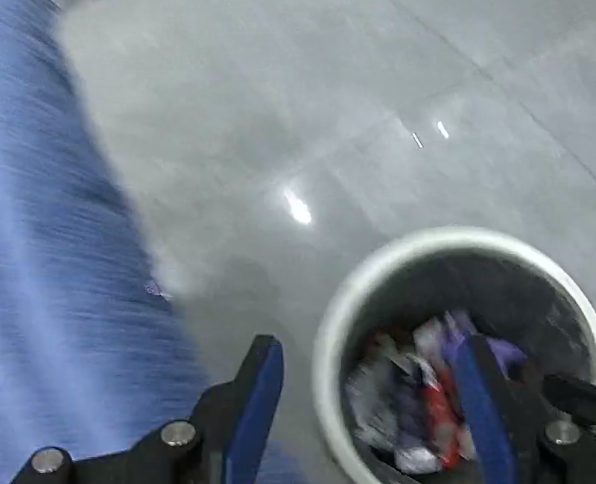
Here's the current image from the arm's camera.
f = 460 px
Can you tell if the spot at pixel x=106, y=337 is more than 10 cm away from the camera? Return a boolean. true
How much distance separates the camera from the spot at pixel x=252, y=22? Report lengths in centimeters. approximately 87.9 cm
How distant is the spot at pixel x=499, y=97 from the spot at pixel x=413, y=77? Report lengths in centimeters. approximately 17.2 cm
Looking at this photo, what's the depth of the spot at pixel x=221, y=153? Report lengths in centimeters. approximately 72.8 cm
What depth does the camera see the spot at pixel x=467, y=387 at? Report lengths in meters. approximately 0.104 m
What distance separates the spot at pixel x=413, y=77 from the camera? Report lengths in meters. approximately 0.803 m
